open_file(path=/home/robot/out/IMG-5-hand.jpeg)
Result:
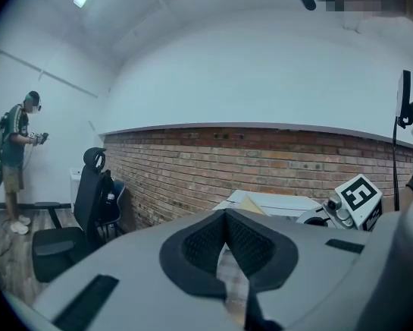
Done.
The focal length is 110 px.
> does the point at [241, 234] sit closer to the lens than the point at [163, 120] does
Yes.
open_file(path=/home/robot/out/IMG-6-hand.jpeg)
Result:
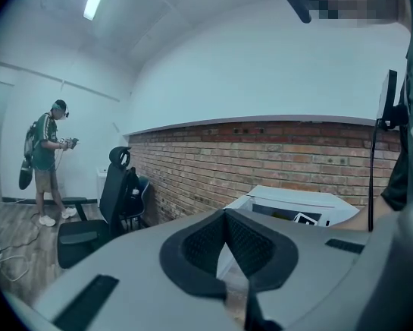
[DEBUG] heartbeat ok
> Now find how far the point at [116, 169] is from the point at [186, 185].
Roughly 60.9 cm.
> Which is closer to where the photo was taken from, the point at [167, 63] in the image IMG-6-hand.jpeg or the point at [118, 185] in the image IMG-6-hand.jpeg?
The point at [118, 185] in the image IMG-6-hand.jpeg.
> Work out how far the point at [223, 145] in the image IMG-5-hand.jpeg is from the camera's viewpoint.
Roughly 82.2 cm.
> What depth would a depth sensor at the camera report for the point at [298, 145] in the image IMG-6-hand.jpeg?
Roughly 56.7 cm.
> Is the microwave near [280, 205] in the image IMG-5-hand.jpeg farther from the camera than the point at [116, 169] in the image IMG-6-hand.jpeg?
No.
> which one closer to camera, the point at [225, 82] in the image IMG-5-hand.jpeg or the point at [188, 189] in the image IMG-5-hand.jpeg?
The point at [225, 82] in the image IMG-5-hand.jpeg.
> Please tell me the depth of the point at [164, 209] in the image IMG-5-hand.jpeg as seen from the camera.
Roughly 102.7 cm.
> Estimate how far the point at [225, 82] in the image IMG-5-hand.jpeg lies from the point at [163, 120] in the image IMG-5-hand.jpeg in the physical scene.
Roughly 58.6 cm.
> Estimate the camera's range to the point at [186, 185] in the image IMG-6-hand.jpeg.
Roughly 108.9 cm.
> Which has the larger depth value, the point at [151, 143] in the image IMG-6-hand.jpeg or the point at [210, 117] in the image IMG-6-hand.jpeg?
The point at [151, 143] in the image IMG-6-hand.jpeg.
